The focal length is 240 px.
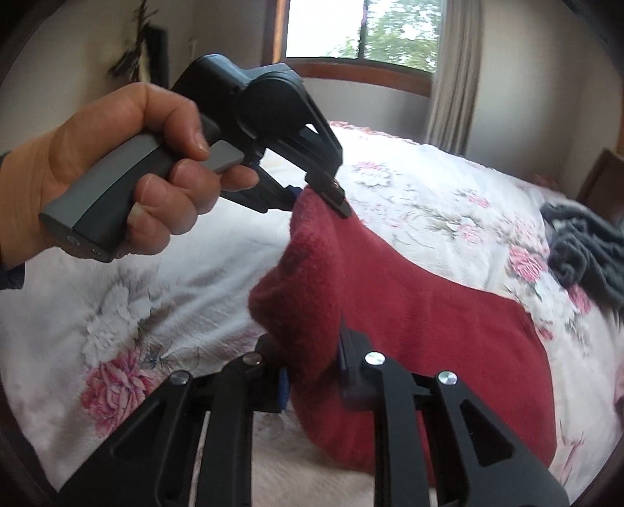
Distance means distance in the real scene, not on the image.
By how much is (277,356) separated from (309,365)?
0.041ft

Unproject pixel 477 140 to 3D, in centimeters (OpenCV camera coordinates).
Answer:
(108.1, -76.9, 117.4)

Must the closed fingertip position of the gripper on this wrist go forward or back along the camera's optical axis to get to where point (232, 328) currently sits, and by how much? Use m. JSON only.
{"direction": "forward", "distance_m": 0.118}

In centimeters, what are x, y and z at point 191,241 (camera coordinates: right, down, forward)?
(-20.2, -2.5, 35.8)

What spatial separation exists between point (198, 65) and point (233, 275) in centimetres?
26.6

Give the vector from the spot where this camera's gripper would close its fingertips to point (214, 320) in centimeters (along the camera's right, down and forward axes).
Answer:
(-11.6, 3.8, 12.3)

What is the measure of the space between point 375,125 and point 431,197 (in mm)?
1217

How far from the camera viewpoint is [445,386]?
2.36 inches

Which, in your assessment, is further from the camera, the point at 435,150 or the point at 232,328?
the point at 435,150

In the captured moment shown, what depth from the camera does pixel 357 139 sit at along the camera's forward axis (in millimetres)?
931

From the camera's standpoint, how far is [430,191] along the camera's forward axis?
61.9 cm

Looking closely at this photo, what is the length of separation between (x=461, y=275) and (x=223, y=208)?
18.35 inches

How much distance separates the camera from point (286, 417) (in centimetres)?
17.7

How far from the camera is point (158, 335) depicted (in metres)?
0.219

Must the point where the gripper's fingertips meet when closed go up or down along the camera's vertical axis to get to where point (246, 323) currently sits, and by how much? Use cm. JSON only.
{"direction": "down", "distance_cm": 3.9}

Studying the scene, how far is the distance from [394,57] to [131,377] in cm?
203.8

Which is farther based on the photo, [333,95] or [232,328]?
[333,95]

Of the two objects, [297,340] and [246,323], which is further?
[246,323]

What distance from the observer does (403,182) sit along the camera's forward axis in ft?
2.143

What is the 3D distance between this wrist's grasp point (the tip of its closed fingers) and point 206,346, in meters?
0.159

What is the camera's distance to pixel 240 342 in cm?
23.2

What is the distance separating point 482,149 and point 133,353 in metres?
1.860

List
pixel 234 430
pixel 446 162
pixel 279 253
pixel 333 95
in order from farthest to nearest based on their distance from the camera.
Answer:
pixel 333 95
pixel 446 162
pixel 279 253
pixel 234 430

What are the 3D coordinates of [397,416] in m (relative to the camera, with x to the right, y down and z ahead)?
(0.022, 0.043, 0.051)

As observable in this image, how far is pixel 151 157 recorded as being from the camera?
3.49 inches

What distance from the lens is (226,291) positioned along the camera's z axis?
0.291 meters

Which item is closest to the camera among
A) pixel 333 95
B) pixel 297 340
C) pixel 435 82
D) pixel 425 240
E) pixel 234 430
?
pixel 234 430
